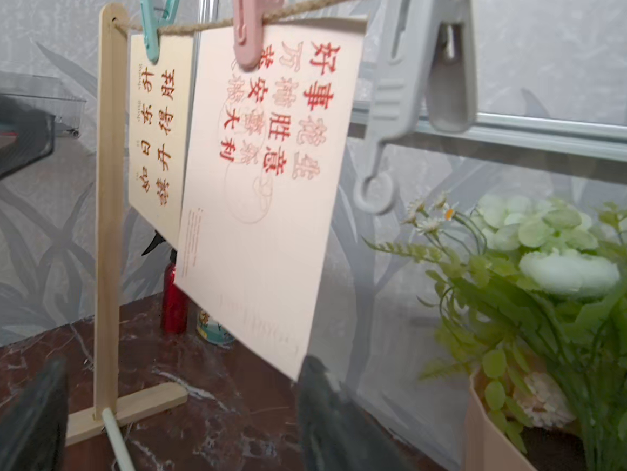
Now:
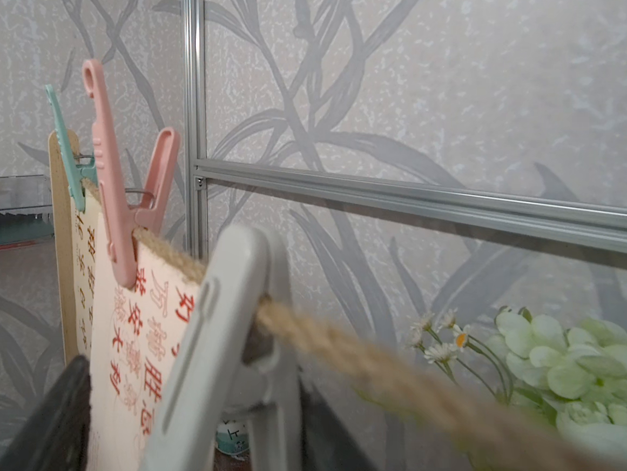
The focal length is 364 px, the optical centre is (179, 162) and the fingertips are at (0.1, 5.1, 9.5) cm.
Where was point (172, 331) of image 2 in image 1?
[306, 78]
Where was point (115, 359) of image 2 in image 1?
[227, 136]
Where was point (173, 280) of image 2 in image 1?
[309, 37]
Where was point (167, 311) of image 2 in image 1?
[299, 66]
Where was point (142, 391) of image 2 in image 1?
[265, 141]
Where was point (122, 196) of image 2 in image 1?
out of view
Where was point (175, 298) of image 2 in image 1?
[310, 51]
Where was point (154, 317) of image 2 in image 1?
[283, 77]
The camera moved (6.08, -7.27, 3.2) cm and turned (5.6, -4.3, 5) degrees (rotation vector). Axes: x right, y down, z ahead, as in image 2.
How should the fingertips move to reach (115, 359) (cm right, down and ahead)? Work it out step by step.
In image 1: (227, 136)
Lens distortion: small, but non-square pixels can throw off triangulation
Depth by eye ≈ 15.9 cm
Right of the camera ≈ -2.8 cm
Down from the camera ≈ 8.0 cm
From the fingertips = (right, down, depth) − fingertips = (-2.8, 8.0, 15.9) − (0.1, 5.1, 9.5) = (-2.9, 2.9, 6.4) cm
Would closing now pinch that exact spot? no
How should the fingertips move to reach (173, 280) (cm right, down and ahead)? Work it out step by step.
In image 1: (309, 37)
Lens distortion: small, but non-square pixels can throw off triangulation
Depth by eye ≈ 11.7 cm
Right of the camera ≈ -0.2 cm
Down from the camera ≈ 3.6 cm
From the fingertips = (right, down, depth) − fingertips = (-0.2, 3.6, 11.7) − (0.1, 5.1, 9.5) = (-0.3, -1.5, 2.2) cm
Would closing now pinch that exact spot? no
